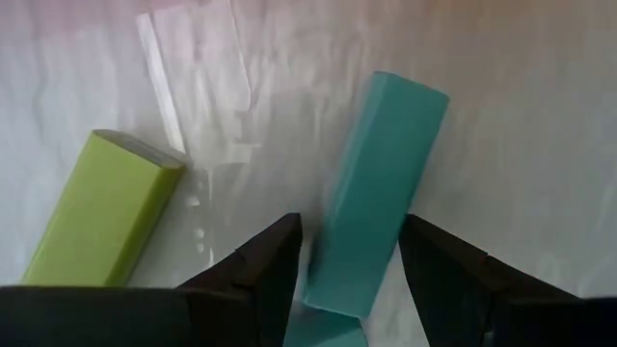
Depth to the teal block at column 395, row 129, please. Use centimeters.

9.1cm

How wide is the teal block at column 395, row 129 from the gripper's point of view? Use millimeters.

23mm

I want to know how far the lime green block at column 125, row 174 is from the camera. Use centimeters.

8.8cm

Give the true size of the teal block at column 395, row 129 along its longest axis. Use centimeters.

7.4cm

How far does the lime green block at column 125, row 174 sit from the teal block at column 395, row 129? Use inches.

3.1in

